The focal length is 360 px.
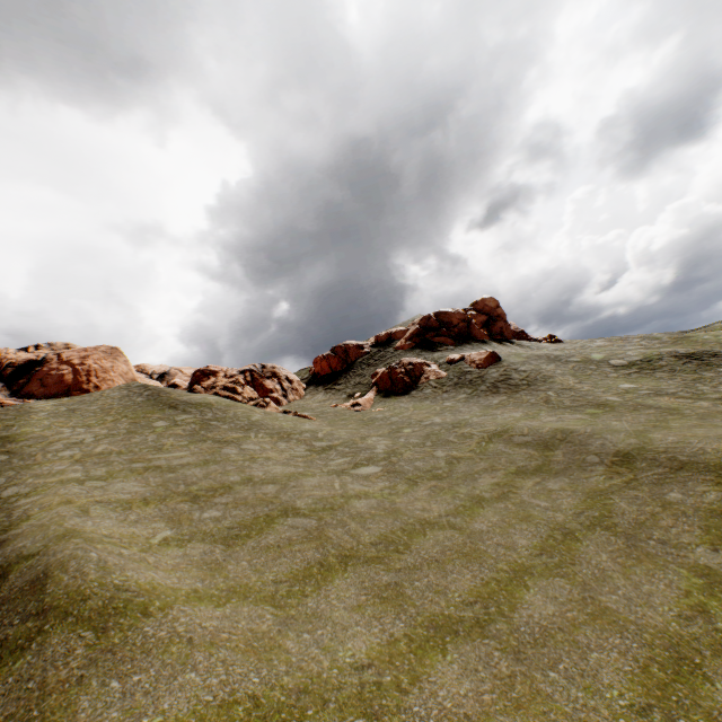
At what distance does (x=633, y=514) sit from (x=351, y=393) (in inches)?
1128

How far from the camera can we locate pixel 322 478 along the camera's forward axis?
15.9m

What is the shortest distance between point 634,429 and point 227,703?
19658 millimetres

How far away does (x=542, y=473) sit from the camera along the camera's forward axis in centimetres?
1525

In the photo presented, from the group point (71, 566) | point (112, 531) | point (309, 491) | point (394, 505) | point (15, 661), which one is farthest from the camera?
point (309, 491)

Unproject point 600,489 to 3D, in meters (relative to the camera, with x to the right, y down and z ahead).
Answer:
(8.81, 4.71, 13.27)

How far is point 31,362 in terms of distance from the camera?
1313 inches

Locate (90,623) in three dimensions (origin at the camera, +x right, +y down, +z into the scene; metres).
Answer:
(-4.78, 4.64, 6.39)

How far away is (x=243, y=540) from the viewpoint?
35.2ft

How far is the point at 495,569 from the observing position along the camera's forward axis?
9.51 metres

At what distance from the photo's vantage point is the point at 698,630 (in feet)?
23.9

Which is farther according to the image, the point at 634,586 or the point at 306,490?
the point at 306,490

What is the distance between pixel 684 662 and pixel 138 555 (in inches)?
462

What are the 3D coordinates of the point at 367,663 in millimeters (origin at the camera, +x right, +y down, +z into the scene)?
(112, 5474, 6523)

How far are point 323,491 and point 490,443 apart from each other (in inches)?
378

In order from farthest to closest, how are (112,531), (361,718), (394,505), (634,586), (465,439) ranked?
(465,439), (394,505), (112,531), (634,586), (361,718)

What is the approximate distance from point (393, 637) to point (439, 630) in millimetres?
1033

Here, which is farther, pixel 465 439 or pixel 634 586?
pixel 465 439

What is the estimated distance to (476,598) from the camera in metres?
8.39

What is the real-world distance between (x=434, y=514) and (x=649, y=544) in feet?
19.8

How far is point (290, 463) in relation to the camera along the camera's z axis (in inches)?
704

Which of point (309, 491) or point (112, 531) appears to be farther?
point (309, 491)

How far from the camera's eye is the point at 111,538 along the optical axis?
9.60 m
